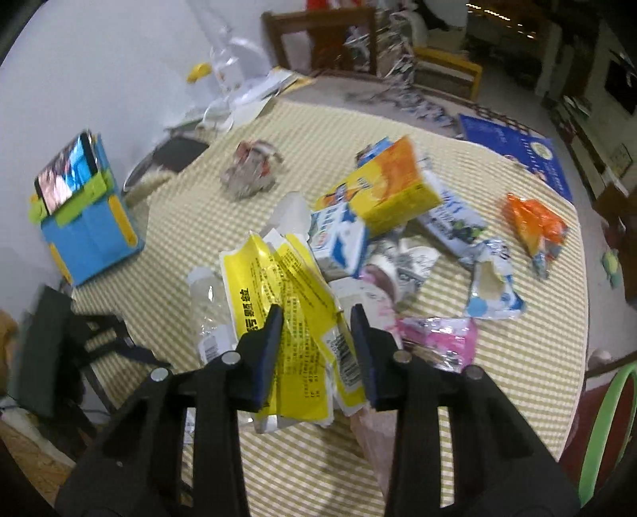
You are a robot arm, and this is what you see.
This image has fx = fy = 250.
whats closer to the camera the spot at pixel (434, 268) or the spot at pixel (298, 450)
The spot at pixel (298, 450)
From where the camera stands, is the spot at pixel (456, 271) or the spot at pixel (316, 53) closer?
The spot at pixel (456, 271)
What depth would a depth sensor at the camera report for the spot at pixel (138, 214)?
333 mm
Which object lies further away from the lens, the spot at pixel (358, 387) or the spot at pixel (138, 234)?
The spot at pixel (138, 234)
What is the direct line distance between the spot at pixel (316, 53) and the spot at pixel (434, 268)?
847 mm
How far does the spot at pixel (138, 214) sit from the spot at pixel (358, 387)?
414 mm
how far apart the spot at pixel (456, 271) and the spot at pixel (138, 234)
429 mm
